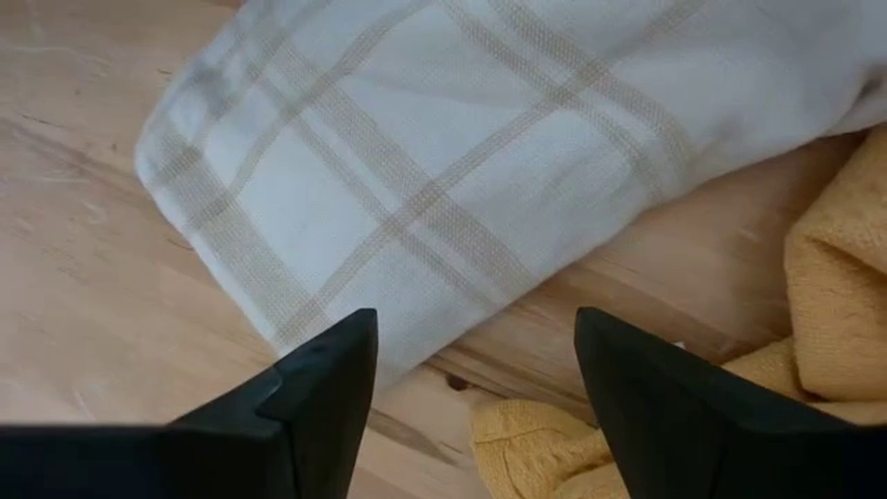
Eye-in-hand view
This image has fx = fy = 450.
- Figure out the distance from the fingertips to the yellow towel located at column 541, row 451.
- About 7.4 cm straight-line.
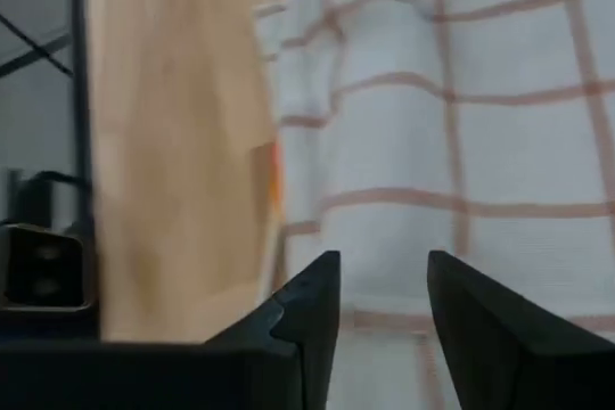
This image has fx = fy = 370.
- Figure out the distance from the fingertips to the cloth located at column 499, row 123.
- About 10.8 cm straight-line.
